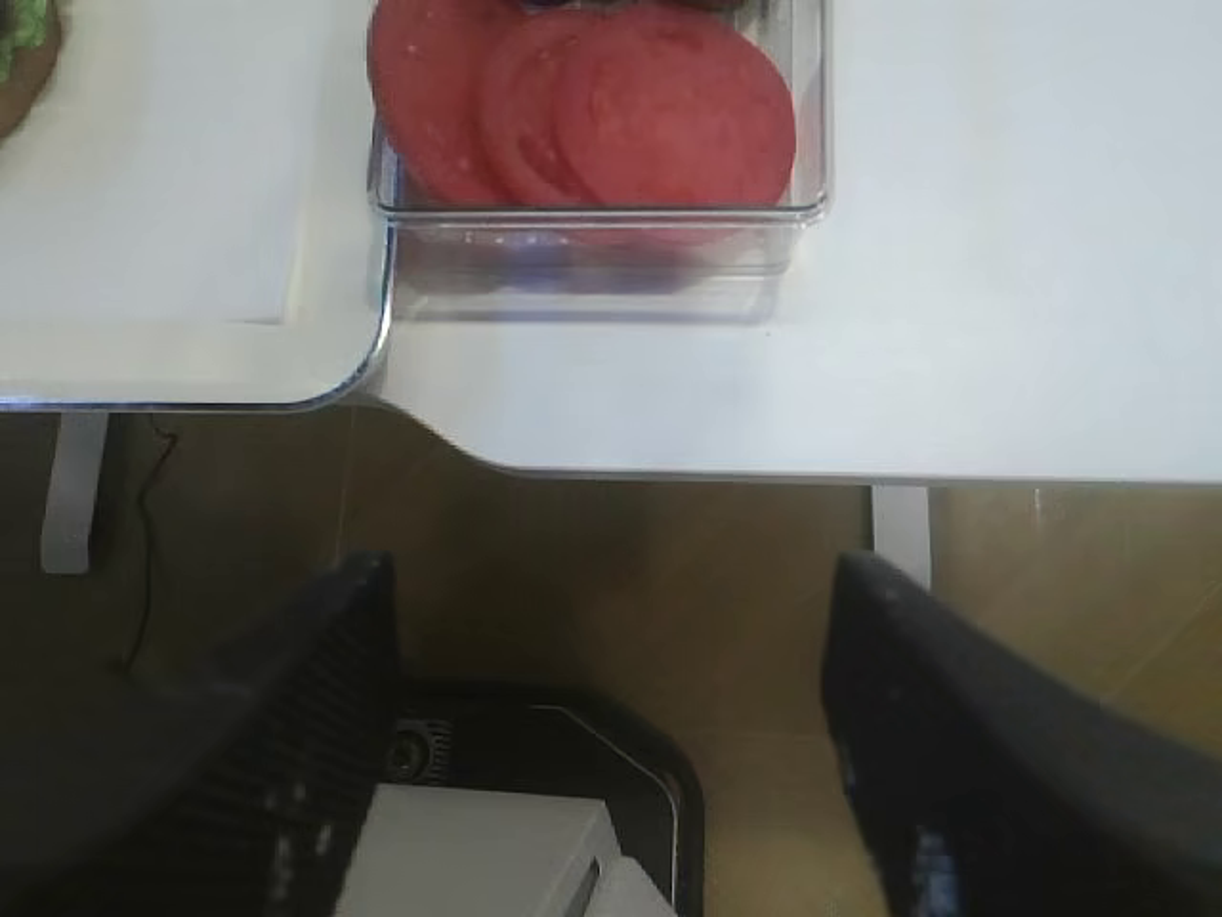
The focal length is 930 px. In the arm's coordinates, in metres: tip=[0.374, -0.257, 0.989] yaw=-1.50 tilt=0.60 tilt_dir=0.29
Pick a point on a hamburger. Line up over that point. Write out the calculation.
Hamburger: pixel (31, 33)
Spot straight below the gripper: (733, 626)
Gap right in the picture ~ -0.221 m
Gap up in the picture ~ 0.195 m
Picture right, in the arm's axes = (cos(yaw), sin(yaw)) = (cos(-1.50), sin(-1.50)) = (0.071, -0.997)
Picture up, in the arm's axes = (-sin(yaw), cos(yaw)) = (0.997, 0.071)
Move = gap right * picture right + gap up * picture up = -0.221 * (0.071, -0.997) + 0.195 * (0.997, 0.071) = (0.179, 0.234) m
Target = tip + move = (0.374, -0.257) + (0.179, 0.234) = (0.553, -0.023) m
Distance to move = sqrt(0.179**2 + 0.234**2) = 0.295 m
Lined up before moving (within 0.02 m)? 0.295 >= 0.02, so no
